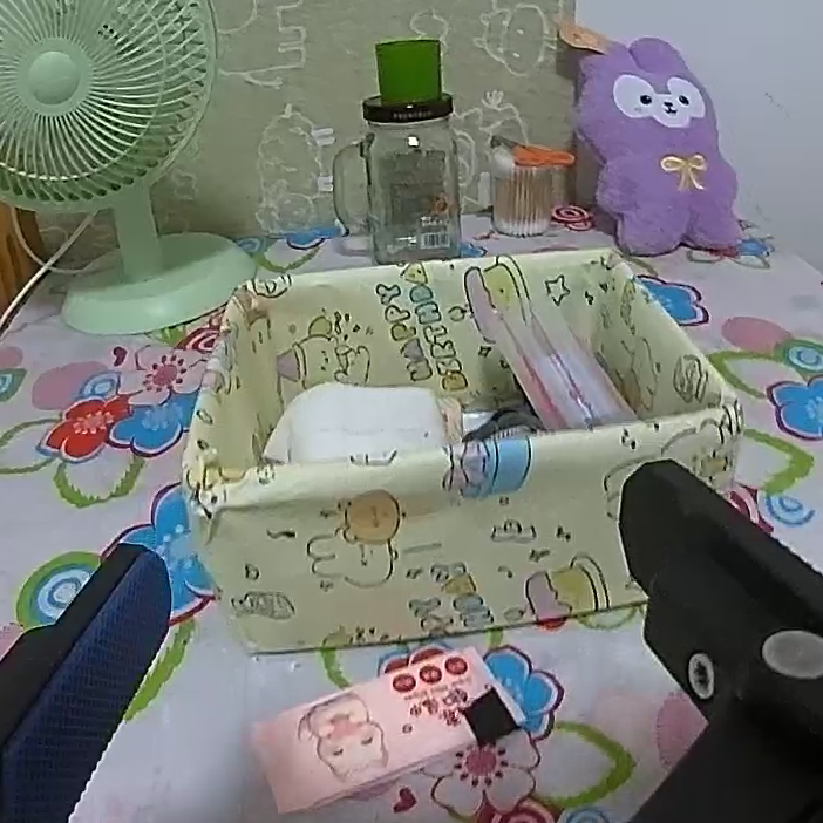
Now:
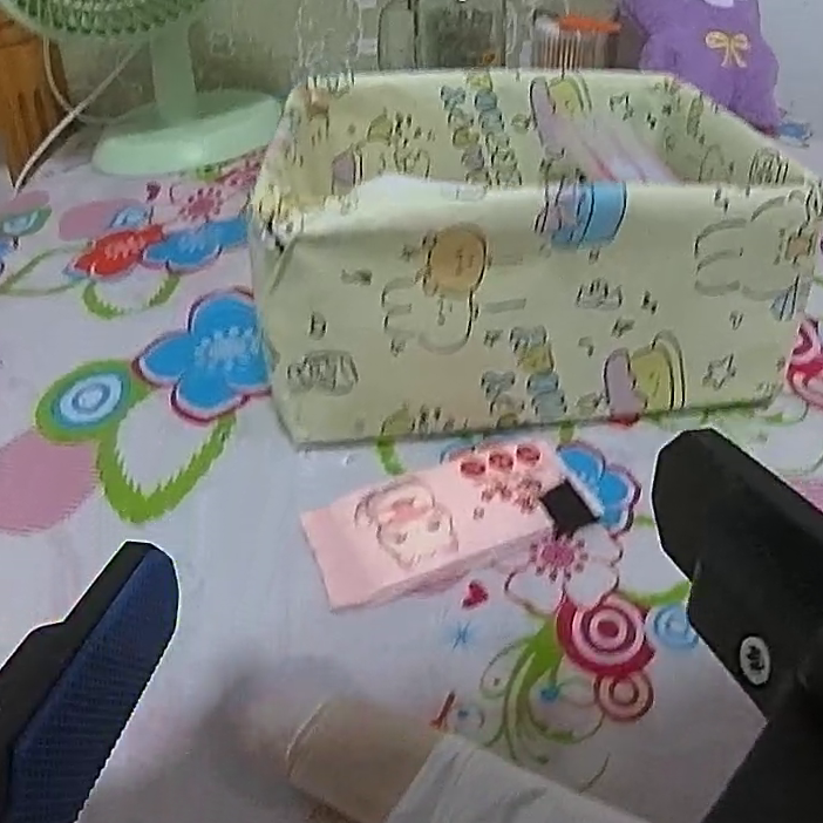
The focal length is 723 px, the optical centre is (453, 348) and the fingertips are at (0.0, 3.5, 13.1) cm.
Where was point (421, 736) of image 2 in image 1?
out of view
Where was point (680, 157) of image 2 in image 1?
[614, 342]
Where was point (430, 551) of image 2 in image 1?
[364, 765]
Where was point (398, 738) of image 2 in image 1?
out of view
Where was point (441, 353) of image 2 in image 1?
[368, 587]
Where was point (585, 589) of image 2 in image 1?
[504, 793]
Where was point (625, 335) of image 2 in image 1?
[542, 560]
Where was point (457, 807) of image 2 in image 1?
out of view
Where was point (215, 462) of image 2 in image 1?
[176, 669]
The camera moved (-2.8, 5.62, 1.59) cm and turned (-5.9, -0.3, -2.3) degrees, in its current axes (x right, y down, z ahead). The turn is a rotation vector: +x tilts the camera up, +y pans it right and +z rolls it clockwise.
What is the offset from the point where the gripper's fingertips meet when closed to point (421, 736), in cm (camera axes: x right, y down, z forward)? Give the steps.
Same point in image 1: out of view, so can't triangulate
Estimated depth ≈ 16.2 cm
Right of the camera ≈ -0.8 cm
Down from the camera ≈ 9.7 cm
Offset = (right, down, depth) - fingertips = (-0.8, 9.7, 16.2) - (0.0, 3.5, 13.1) = (-0.8, 6.2, 3.1) cm
If I closed now, would that point be between the fingertips? no
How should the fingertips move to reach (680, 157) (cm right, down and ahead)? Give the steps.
Same point in image 1: (614, 342)
Lens distortion: too large to triangulate
Estimated depth ≈ 32.7 cm
Right of the camera ≈ 10.9 cm
Down from the camera ≈ -9.2 cm
Offset = (right, down, depth) - fingertips = (10.9, -9.2, 32.7) - (0.0, 3.5, 13.1) = (10.9, -12.7, 19.6) cm
If I closed now, would that point be between the fingertips? no
